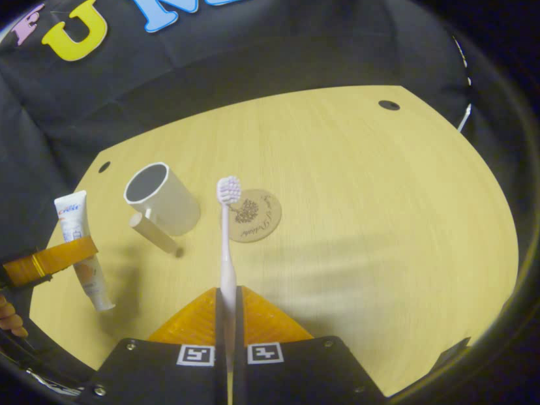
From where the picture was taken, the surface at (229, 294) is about 13 centimetres away.
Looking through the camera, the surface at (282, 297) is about 22 centimetres away.
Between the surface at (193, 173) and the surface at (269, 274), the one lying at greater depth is the surface at (193, 173).
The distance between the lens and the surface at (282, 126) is 44 centimetres.
